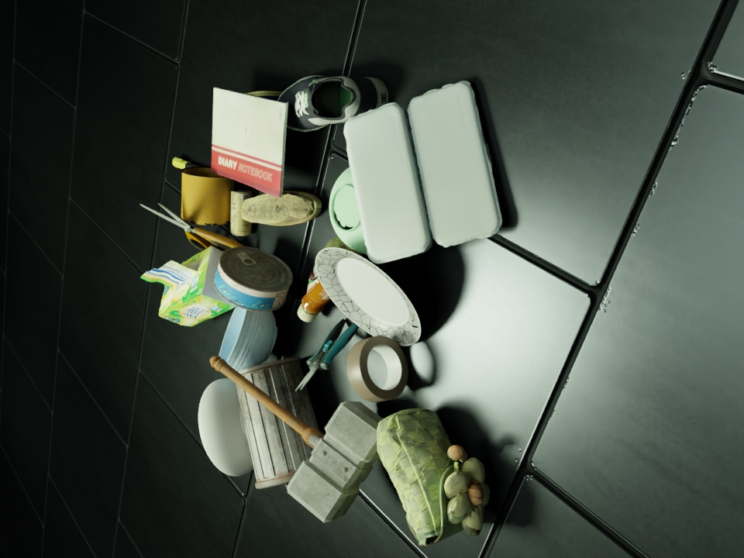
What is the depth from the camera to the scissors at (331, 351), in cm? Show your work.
Edges: (351, 323), (296, 391)
Physical span parallel to the image plane ≈ 13.6 cm
Span in pixels = sqrt((351 - 296)^2 + (391 - 323)^2) = 87 px
Focal length ≈ 710 px
Depth = focal length * physical span / span in pixels = 710 * 13.6 / 87 = 111.0 cm
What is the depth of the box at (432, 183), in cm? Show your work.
Edges: (414, 97), (450, 247)
Physical span parallel to the image plane ≈ 20.1 cm
Span in pixels = sqrt((450 - 414)^2 + (247 - 97)^2) = 154 px
Depth = focal length * physical span / span in pixels = 710 * 20.1 / 154 = 92.7 cm
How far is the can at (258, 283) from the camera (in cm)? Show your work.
Edges: (214, 278), (292, 278)
Physical span parallel to the image plane ≈ 13.5 cm
Span in pixels = 292 - 214 = 78 px
Depth = focal length * physical span / span in pixels = 710 * 13.5 / 78 = 122.9 cm
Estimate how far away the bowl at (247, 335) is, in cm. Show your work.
Edges: (242, 308), (242, 371)
Physical span parallel to the image plane ≈ 11.3 cm
Span in pixels = 371 - 308 = 63 px
Depth = focal length * physical span / span in pixels = 710 * 11.3 / 63 = 127.3 cm
